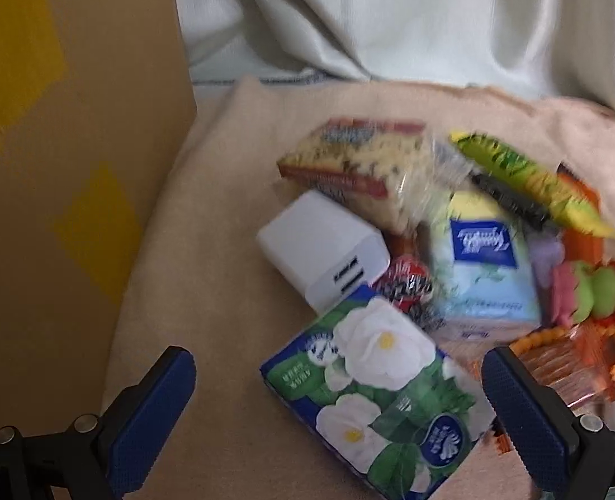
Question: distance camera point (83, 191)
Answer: 12.5 cm

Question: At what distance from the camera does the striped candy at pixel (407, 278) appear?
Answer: 13.1 cm

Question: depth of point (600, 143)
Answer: 21.8 cm

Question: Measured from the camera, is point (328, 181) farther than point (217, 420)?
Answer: Yes

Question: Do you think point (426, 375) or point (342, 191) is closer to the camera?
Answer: Point (426, 375)

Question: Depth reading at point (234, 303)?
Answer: 14.4 cm

